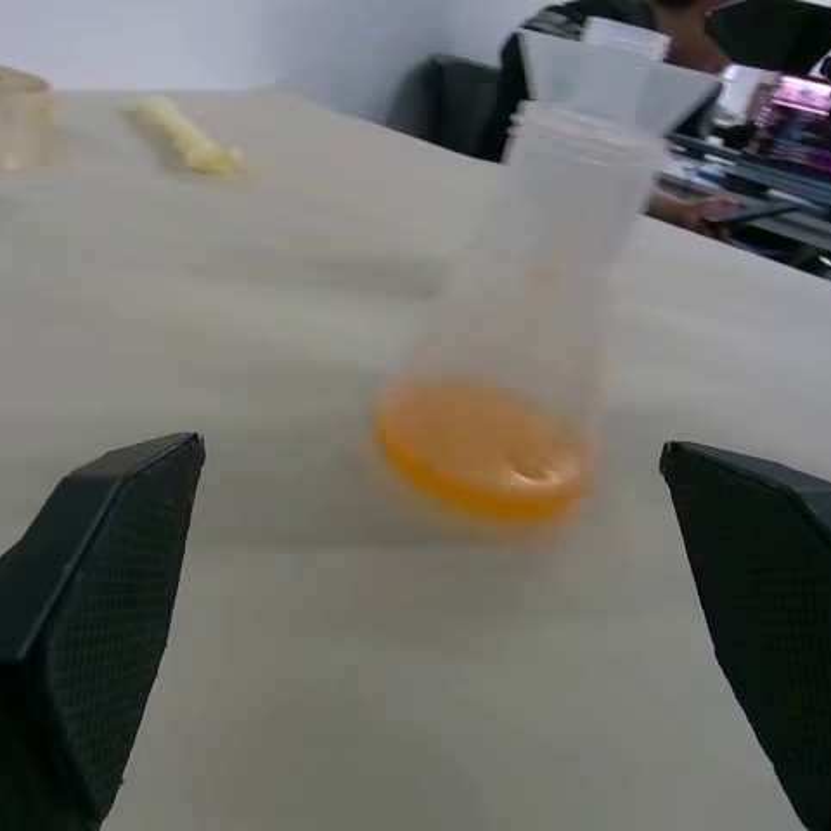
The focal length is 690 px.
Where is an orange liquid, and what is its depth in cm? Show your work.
Position in the image: (487, 450)
Opposite edges: (376, 414), (584, 483)
Size in pixels = sqrt((584 - 376)^2 + (483 - 414)^2) = 219 px
Physical size: about 8.2 cm
Depth = focal length * physical size / size in pixels = 690 * 8.2 / 219 = 25.8 cm
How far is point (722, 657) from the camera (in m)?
0.083
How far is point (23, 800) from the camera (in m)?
0.060
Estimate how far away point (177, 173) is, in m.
0.500
